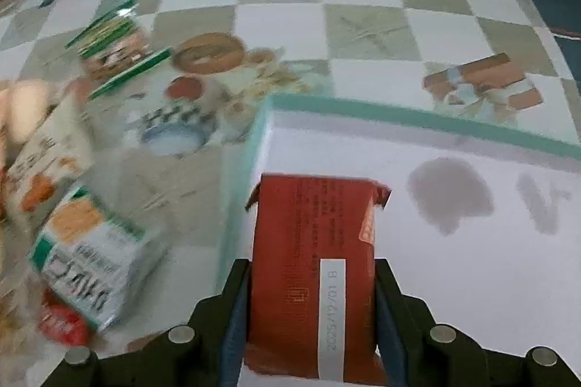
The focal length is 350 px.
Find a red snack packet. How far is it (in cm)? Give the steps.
Location: (310, 314)
Edges: (251, 277), (373, 280)
Size in the image = sqrt((373 - 251)**2 + (280 - 277)**2) = 122 px
True size ~ 3.7 cm
Distance = focal length * true size / size in the image = 350 * 3.7 / 122 = 10.6 cm
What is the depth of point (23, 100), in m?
0.175
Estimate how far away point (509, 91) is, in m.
0.226
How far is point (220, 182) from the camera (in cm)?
19.3
